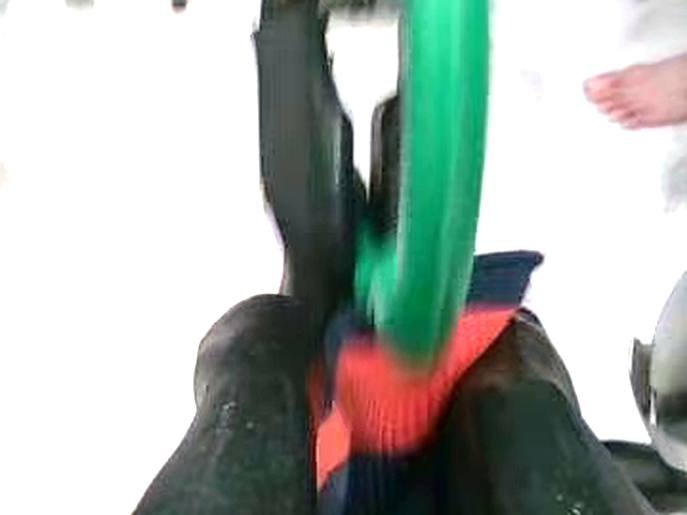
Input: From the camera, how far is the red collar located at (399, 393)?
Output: About 2.9 inches from the camera.
